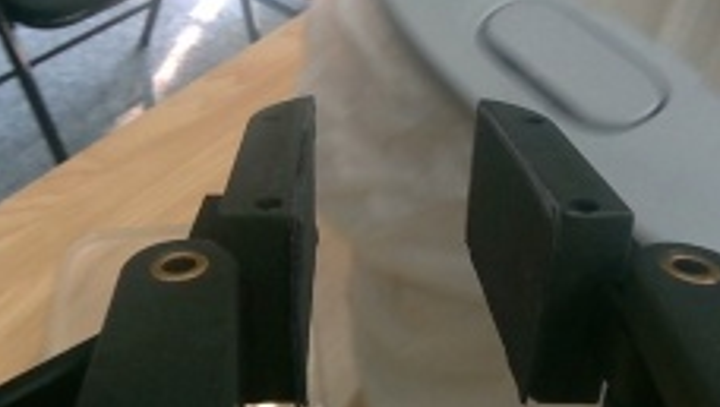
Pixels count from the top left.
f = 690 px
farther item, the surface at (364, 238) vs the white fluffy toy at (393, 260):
White fluffy toy not found
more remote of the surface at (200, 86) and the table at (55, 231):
The surface at (200, 86)
